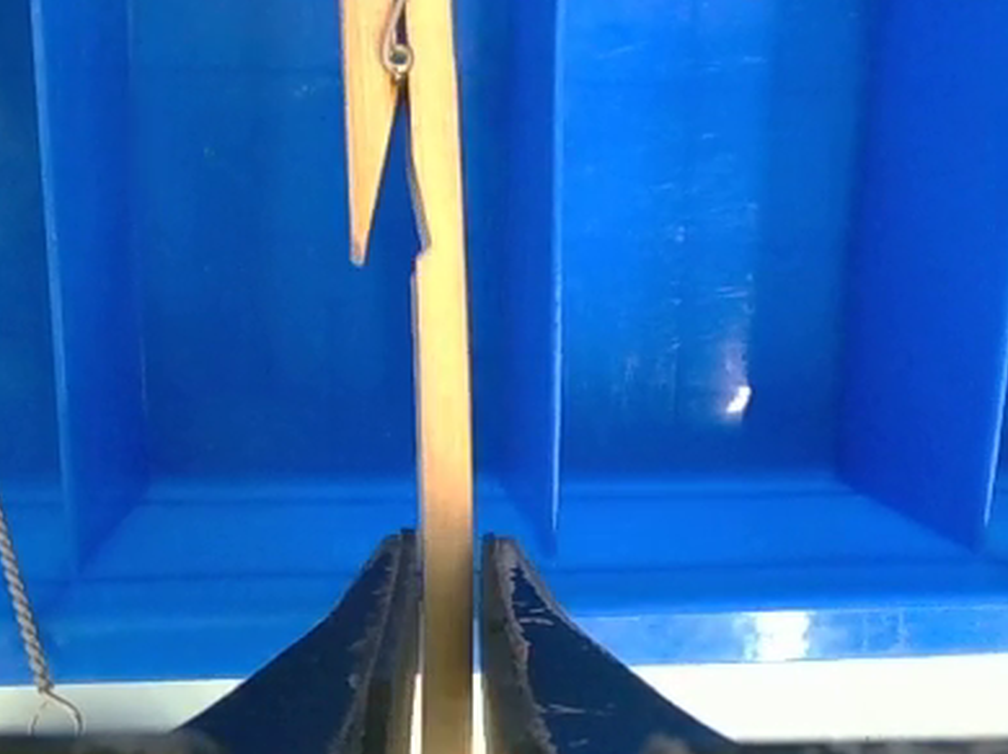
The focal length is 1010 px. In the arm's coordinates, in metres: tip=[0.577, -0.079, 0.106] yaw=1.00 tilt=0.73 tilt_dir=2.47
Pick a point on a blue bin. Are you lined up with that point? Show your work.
Blue bin: pixel (949, 205)
Where the gripper would land if lowered straight down: (448, 564)
Error right in the image ≈ 0.101 m
Error up in the image ≈ 0.057 m
Image right, in the arm's axes = (cos(yaw), sin(yaw)) = (cos(1.00), sin(1.00)) = (0.540, 0.841)
Image up, in the arm's axes = (-sin(yaw), cos(yaw)) = (-0.841, 0.540)
Move = error right × image right + error up × image up = 0.101 × (0.540, 0.841) + 0.057 × (-0.841, 0.540) = (0.007, 0.116) m
Target = tip + move = (0.577, -0.079) + (0.007, 0.116) = (0.584, 0.037) m
Distance to move = √(0.007² + 0.116²) = 0.116 m
Lined up (within 0.02 m)? 0.116 ≥ 0.02, so no
